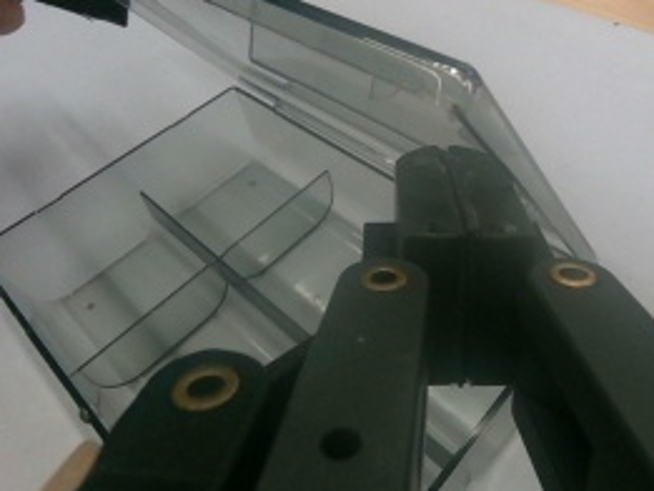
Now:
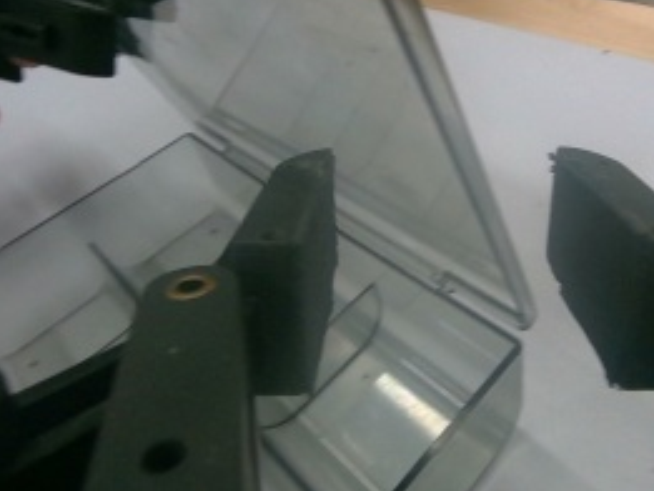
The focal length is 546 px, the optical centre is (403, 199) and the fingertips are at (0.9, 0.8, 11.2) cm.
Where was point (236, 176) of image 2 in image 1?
[288, 130]
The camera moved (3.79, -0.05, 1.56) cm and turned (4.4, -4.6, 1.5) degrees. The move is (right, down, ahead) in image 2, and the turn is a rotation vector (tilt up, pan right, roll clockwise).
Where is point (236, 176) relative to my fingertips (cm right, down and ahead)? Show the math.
Match in image 1: (288, 130)
Lens distortion: small
Without the rotation = (288, 130) rotated by (-4.4, 4.6, -1.5) degrees = (333, 175)
Shift in x = 333 - 236 = 97 px
Pixels from centre = 333 - 403 = -70 px
Depth = (focal length * move right - pixels from centre * move ahead) / shift = (546 * 3.79 - (-70) * 1.56) / 97 = (2069.34 - (-109.2)) / 97 = 2178.54 / 97 = 22.5 cm
Right of the camera = (x - centre x) * depth / focal length = (236 - 403) * 22.5 / 546 = -6.9 cm
Down from the camera = (y - centre y) * depth / focal length = (176 - 199) * 22.5 / 546 = -0.9 cm
From the fingertips = (right, down, depth) - fingertips = (-6.9, -0.9, 22.5) - (0.9, 0.8, 11.2) = (-7.8, -1.7, 11.3) cm
Between the fingers? no
